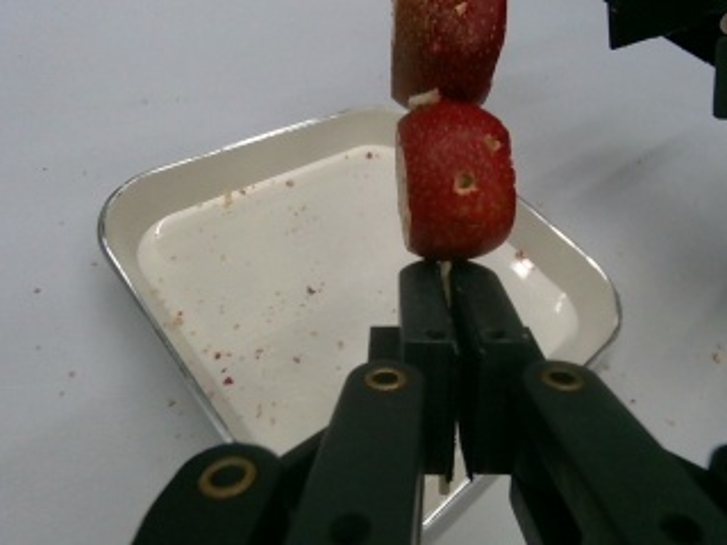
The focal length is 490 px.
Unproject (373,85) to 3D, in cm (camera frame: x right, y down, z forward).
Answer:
(0.6, -10.7, 28.1)

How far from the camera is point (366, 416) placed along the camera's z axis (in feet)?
0.21

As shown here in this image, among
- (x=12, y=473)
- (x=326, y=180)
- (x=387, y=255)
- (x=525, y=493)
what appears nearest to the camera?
(x=525, y=493)

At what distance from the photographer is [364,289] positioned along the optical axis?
18.6 centimetres

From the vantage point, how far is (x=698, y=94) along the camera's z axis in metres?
0.36

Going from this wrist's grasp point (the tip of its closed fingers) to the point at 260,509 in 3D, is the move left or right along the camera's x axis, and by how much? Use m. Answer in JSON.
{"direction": "left", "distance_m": 0.027}

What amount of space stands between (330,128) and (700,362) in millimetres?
188

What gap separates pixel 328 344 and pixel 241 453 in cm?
10.7

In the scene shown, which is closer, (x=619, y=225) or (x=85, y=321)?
(x=85, y=321)

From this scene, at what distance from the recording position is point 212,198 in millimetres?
202

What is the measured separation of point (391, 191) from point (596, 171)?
0.420 feet

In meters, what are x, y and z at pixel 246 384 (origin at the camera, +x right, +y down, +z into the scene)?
(-0.036, 0.035, 0.156)

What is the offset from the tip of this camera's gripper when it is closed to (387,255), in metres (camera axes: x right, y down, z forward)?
(-0.006, -0.014, 0.086)

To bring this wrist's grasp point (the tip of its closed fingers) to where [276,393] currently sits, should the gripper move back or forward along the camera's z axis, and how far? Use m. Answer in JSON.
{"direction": "forward", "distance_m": 0.043}

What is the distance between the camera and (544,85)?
0.32 metres

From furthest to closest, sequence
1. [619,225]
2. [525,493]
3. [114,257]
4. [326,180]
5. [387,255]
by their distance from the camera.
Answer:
[619,225]
[326,180]
[387,255]
[114,257]
[525,493]

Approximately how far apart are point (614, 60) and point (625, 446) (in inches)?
15.64

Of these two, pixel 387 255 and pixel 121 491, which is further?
pixel 387 255

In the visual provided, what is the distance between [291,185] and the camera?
0.21 metres

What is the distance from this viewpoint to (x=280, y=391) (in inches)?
6.15

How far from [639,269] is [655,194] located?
6.7 cm

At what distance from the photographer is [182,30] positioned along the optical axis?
0.922ft

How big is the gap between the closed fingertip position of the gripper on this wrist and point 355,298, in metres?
0.07

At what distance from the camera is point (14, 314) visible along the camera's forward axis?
0.16 meters

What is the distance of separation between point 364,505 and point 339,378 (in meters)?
0.11

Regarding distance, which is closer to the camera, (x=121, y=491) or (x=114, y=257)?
(x=121, y=491)

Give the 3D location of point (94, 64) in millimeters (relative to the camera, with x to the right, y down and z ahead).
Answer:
(-131, -102, 247)
